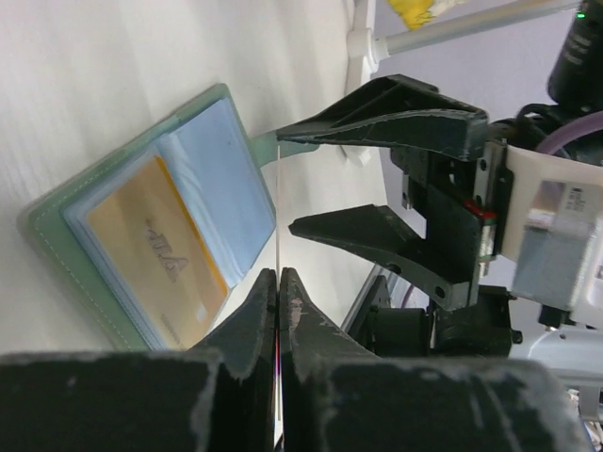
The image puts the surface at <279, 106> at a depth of 33 cm.
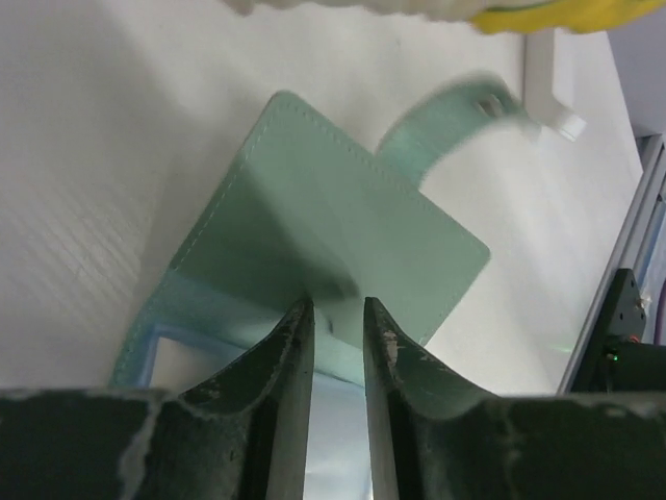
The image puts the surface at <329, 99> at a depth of 18 cm.
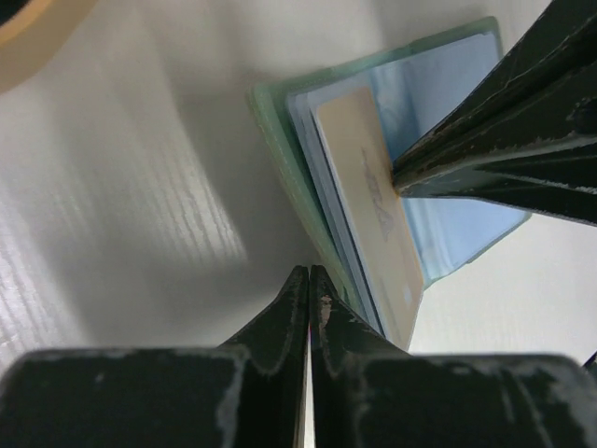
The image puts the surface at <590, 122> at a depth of 9 cm.
